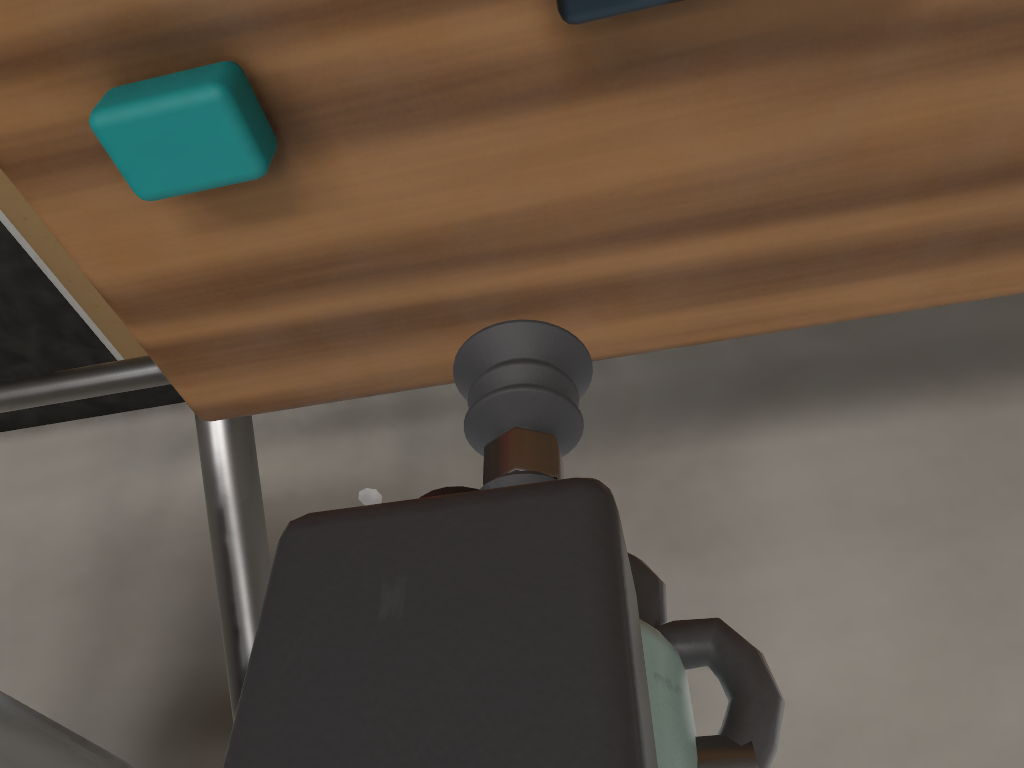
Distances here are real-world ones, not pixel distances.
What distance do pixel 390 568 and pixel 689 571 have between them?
107.8cm

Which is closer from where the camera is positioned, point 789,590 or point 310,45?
point 310,45

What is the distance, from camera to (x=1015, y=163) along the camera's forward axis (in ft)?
1.062

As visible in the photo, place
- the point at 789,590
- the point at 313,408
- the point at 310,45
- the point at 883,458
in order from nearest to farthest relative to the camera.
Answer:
the point at 310,45 < the point at 789,590 < the point at 883,458 < the point at 313,408

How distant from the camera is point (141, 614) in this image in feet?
4.061

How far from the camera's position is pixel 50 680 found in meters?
1.189

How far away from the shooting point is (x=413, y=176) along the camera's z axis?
0.327m

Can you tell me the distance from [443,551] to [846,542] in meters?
1.118

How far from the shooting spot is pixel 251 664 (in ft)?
0.201

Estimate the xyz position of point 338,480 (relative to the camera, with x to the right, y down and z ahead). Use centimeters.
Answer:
(-30.8, 17.1, 134.3)

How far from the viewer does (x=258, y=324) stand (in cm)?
38.9

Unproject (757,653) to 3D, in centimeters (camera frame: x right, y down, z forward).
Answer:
(2.9, 3.2, 9.1)

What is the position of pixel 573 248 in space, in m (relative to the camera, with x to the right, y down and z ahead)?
(0.029, -0.064, 0.355)

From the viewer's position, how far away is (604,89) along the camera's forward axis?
0.300 meters

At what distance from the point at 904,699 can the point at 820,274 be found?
761mm

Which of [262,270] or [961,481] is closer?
[262,270]

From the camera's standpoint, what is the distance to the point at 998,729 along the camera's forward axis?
0.864m

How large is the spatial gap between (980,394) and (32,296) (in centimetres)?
162.2

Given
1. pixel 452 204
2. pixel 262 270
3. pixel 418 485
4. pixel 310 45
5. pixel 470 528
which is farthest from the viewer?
pixel 418 485

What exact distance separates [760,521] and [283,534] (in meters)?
1.122

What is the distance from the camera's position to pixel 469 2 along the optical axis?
276 millimetres

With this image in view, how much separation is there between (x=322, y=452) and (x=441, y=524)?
4.530ft

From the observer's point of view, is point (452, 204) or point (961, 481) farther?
point (961, 481)
